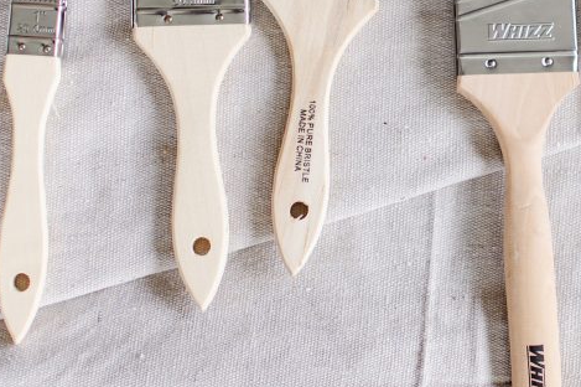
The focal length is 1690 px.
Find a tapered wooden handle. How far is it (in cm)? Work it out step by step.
Location: (26, 192)
Endpoints: (16, 340), (34, 57)
Apparent size = √((34 − 16)² + (340 − 57)²) = 284 px
Physical size ≈ 13.1 cm
Depth = focal length × physical size / apparent size = 1690 × 13.1 / 284 = 78.0 cm
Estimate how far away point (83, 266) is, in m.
0.790
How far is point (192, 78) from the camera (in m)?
0.789
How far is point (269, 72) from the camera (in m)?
0.800
